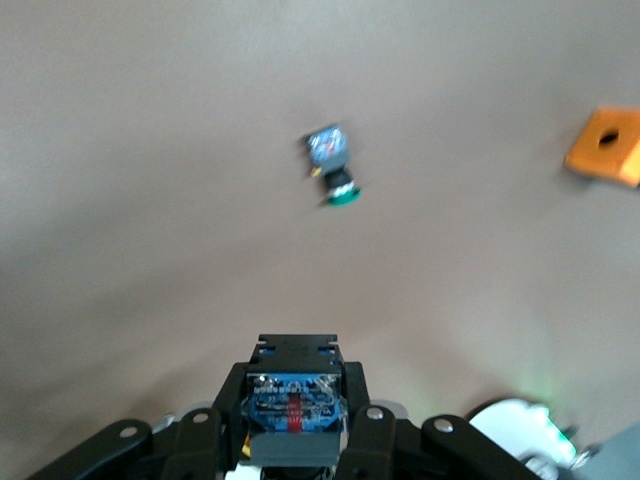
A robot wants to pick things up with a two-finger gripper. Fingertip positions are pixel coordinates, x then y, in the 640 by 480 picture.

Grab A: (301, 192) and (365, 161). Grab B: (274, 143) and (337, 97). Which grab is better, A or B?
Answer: A

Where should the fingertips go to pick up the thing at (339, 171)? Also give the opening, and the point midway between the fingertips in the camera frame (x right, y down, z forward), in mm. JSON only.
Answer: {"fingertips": [[302, 176], [353, 155]], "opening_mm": 59, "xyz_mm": [6, -79, 407]}

